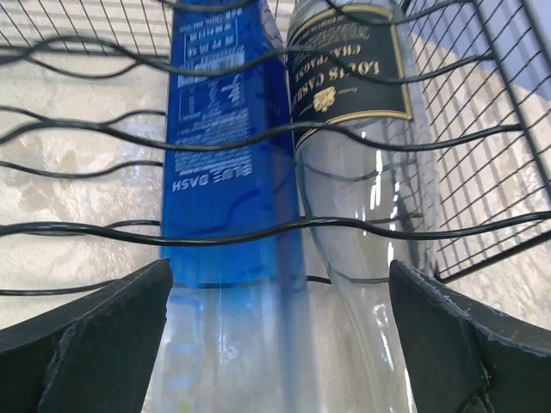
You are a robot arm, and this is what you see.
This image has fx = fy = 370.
<question>Say how far the black label at (350, 77) is from the blue label at (222, 155). In millimetres, please.</question>
<answer>82 millimetres</answer>
<question>Give the depth of the spot at (380, 118) relative to the camera. In millimetres, please.</question>
<answer>191 millimetres</answer>
<question>What's farther from the viewpoint: the blue label at (222, 155) or the spot at (32, 206)?</question>
<answer>The spot at (32, 206)</answer>
<question>The spot at (380, 118) and the spot at (327, 343): distance (millimetres)?</question>
<answer>139 millimetres</answer>
